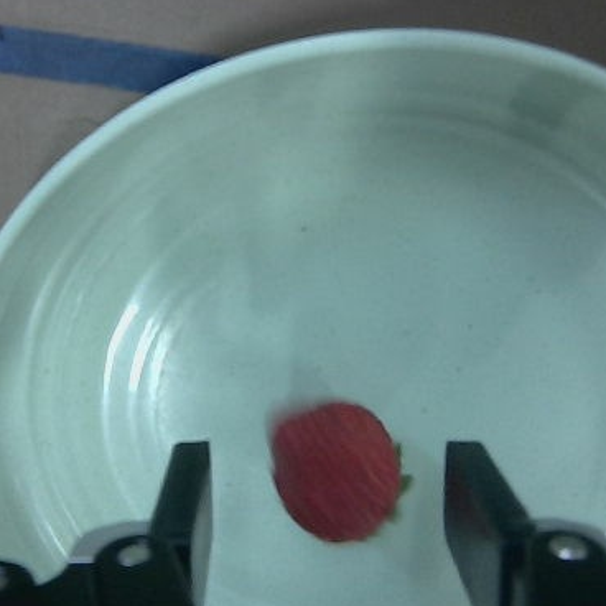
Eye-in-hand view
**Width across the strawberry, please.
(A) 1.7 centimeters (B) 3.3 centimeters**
B

